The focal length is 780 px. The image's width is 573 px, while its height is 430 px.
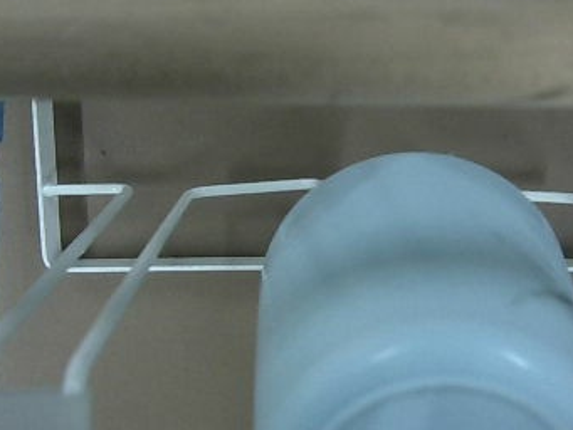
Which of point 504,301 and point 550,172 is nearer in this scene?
point 504,301

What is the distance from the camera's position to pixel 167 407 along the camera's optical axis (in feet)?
0.927

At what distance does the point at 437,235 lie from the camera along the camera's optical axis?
0.136m

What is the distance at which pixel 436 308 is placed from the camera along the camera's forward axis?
0.114 metres

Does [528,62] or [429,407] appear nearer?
[528,62]

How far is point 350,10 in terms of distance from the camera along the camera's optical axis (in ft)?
0.291

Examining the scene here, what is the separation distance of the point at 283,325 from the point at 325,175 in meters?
0.137

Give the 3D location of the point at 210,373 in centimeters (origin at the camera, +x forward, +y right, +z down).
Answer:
(28.0, -2.7, 5.6)

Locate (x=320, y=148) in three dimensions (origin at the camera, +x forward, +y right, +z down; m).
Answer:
(0.265, 0.011, -0.022)

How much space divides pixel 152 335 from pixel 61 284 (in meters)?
0.036

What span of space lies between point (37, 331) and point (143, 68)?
211 mm

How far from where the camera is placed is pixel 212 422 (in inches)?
11.12

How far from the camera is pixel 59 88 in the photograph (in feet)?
0.304

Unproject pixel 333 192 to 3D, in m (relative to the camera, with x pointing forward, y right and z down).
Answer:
(0.167, 0.010, -0.005)

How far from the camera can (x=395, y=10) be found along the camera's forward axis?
0.089m

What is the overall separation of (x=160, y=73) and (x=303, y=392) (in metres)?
0.051

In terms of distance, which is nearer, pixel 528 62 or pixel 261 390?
pixel 528 62

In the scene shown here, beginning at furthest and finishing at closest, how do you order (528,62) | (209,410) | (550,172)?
(209,410)
(550,172)
(528,62)

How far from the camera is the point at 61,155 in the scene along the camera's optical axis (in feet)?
0.882

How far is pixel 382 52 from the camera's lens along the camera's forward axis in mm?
89

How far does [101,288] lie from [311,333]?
0.170 metres

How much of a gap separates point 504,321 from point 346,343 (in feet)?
0.077

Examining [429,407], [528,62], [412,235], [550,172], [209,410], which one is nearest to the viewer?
[528,62]
